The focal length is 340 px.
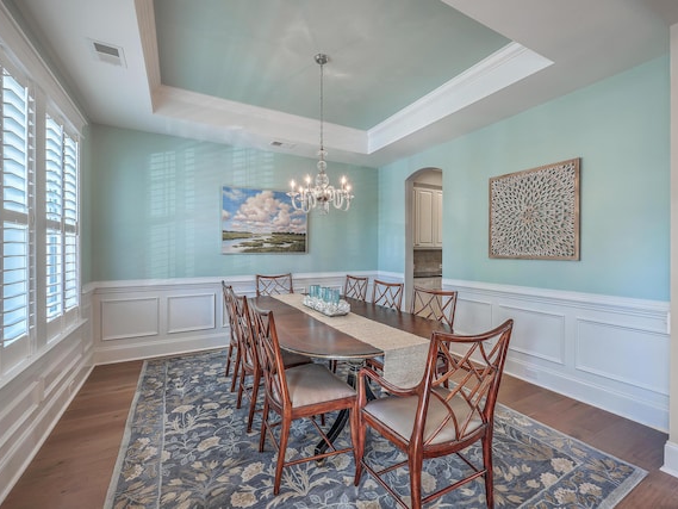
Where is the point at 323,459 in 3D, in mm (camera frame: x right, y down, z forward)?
(-91, 1233, 2021)

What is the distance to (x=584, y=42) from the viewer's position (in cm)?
218

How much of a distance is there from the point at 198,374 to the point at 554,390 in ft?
11.2

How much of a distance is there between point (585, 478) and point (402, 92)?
341 cm

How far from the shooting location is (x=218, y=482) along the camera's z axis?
1.86 m

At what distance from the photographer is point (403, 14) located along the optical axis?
2306 millimetres

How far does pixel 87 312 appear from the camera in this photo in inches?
138

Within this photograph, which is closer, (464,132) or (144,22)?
(144,22)

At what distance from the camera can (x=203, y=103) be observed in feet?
11.9

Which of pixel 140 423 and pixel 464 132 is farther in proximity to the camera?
pixel 464 132

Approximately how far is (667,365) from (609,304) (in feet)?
1.73

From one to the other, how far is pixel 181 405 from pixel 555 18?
3766 mm

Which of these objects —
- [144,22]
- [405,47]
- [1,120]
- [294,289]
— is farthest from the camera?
[294,289]

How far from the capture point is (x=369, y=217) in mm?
5411

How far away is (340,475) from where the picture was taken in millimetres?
1893

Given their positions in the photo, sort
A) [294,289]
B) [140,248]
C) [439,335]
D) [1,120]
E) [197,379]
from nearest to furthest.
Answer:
[439,335], [1,120], [197,379], [140,248], [294,289]

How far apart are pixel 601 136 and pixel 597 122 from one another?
13 centimetres

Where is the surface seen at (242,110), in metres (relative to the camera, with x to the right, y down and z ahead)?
(-1.09, -1.63, 3.82)

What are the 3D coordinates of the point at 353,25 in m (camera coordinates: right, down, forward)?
(0.11, -1.65, 2.42)

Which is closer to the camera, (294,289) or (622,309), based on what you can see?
(622,309)

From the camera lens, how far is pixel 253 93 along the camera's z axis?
139 inches

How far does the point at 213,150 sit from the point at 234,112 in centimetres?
70

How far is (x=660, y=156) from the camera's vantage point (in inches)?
93.1
